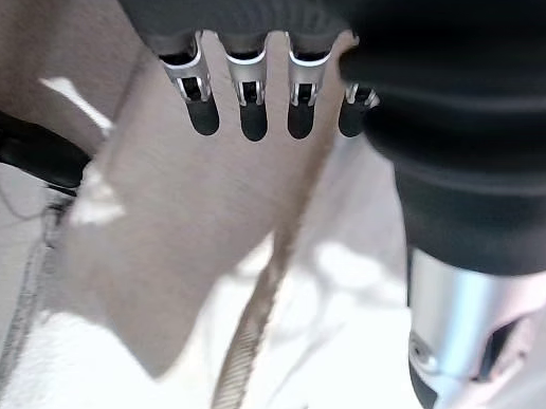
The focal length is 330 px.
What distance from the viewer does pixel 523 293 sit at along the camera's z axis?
0.090 meters

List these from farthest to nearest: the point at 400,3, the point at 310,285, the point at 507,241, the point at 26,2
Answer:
1. the point at 26,2
2. the point at 310,285
3. the point at 507,241
4. the point at 400,3

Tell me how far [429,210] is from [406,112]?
0.032 meters

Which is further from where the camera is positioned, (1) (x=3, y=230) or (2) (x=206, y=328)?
(1) (x=3, y=230)

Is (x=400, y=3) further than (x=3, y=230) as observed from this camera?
No

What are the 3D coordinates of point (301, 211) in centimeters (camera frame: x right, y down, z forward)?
(2.3, 0.6, 27.8)

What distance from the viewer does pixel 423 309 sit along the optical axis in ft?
0.355

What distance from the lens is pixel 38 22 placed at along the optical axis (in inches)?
22.81

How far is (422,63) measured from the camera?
6.0 cm

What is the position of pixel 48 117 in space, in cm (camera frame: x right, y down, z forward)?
(-41.9, -16.2, 60.5)

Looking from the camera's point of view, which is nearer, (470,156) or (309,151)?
(470,156)

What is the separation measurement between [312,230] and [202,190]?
114 millimetres

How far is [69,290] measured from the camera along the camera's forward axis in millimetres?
337

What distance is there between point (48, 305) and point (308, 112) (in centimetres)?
34.7

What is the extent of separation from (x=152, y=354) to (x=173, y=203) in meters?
0.140

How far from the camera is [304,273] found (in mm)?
266

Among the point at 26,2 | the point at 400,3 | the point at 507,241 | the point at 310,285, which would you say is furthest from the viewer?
the point at 26,2

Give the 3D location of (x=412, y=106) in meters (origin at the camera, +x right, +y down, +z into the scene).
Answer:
(0.027, -0.019, 0.067)

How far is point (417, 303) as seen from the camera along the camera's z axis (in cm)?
11.1

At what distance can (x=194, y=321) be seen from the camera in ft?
0.930

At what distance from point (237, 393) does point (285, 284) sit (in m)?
0.097

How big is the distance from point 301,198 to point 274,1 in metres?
0.210

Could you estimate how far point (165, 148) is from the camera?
13.32 inches
